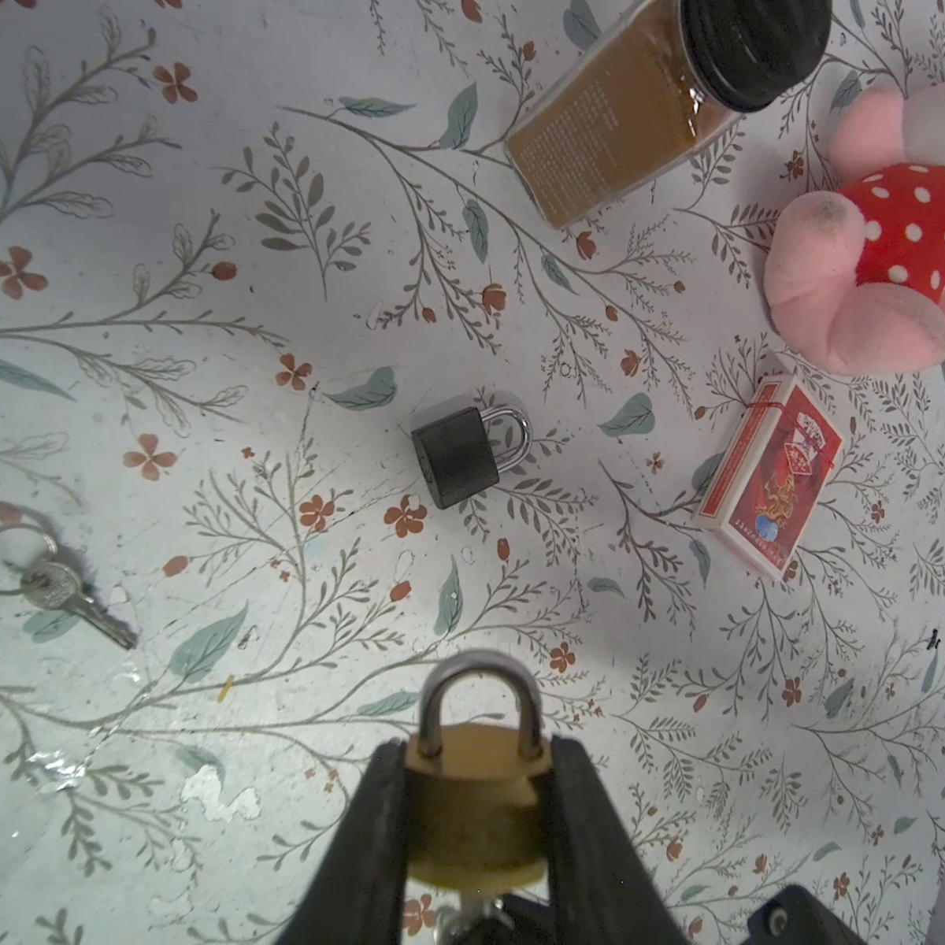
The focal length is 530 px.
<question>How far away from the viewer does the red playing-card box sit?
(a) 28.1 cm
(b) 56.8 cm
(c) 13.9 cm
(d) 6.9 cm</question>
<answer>a</answer>
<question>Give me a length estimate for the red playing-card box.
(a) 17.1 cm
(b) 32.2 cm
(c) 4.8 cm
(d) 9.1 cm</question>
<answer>d</answer>
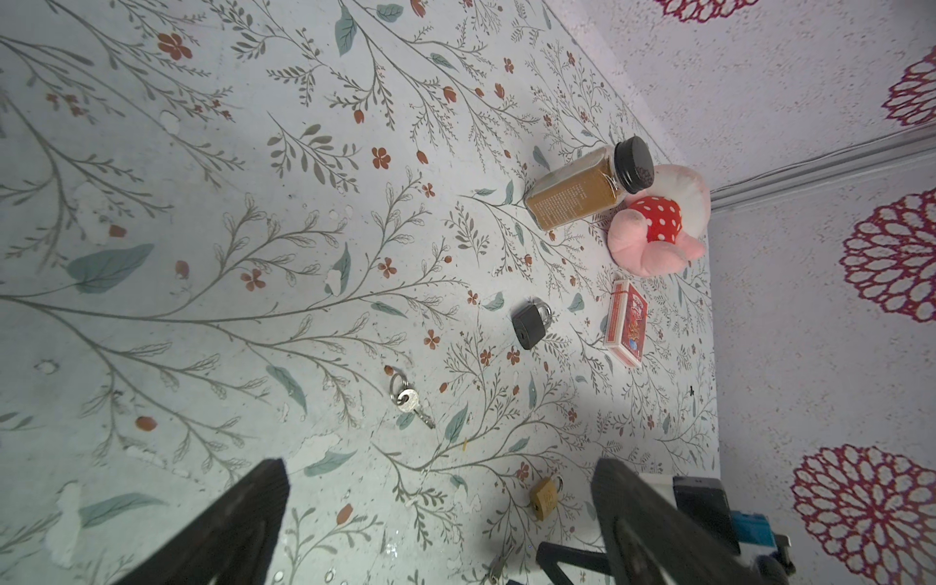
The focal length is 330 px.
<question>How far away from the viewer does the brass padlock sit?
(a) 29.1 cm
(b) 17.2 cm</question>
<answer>a</answer>
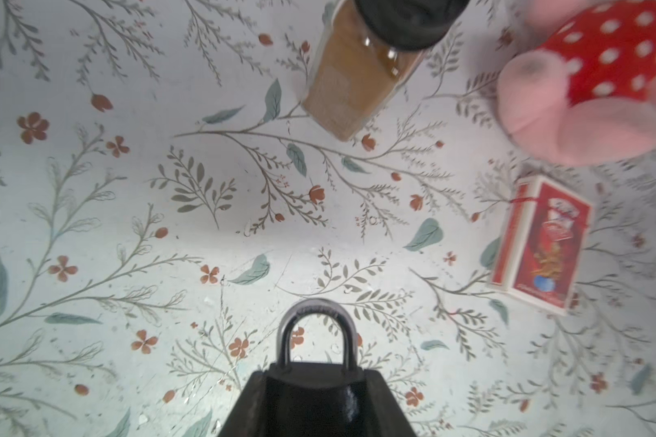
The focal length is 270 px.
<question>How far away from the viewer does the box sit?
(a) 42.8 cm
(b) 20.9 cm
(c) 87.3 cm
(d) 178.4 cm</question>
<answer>b</answer>
